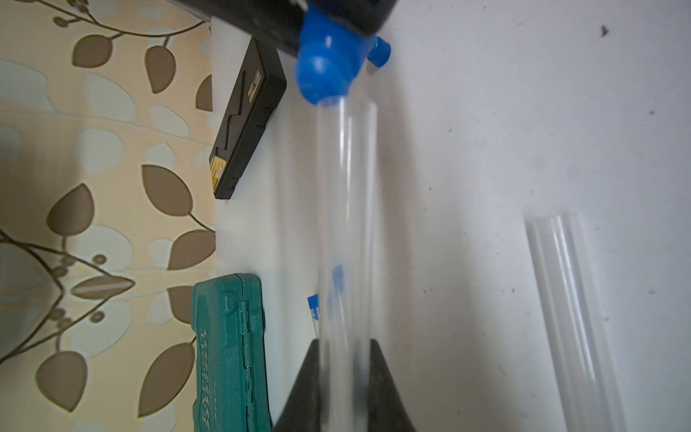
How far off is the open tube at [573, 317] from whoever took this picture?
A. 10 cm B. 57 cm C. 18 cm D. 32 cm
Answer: A
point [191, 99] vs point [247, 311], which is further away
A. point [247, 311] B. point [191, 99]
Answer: B
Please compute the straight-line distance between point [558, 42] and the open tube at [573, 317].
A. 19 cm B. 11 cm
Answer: B
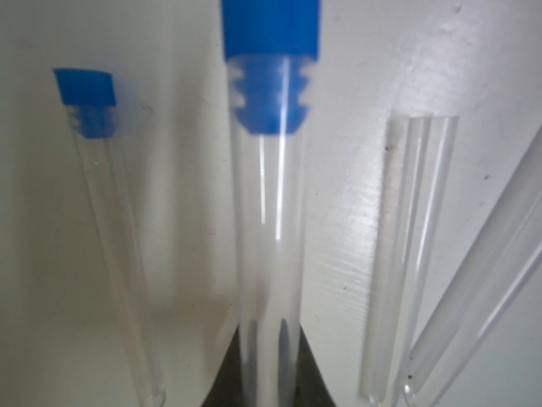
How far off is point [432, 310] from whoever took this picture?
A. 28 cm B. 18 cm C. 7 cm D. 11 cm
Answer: D
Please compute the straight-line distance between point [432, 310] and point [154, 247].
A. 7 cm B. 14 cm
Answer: B
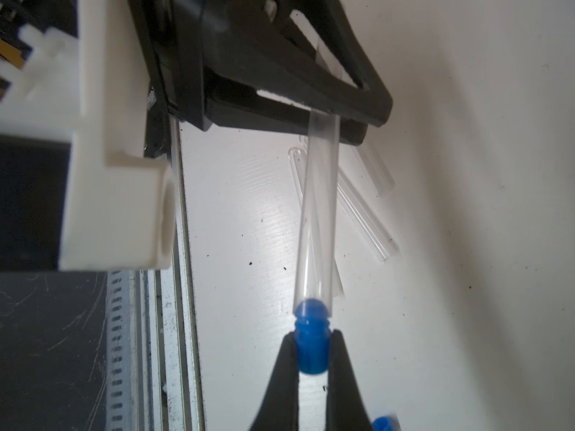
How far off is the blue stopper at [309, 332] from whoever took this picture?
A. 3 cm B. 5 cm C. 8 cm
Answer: C
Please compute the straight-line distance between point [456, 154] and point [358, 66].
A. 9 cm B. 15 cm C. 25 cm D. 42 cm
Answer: B
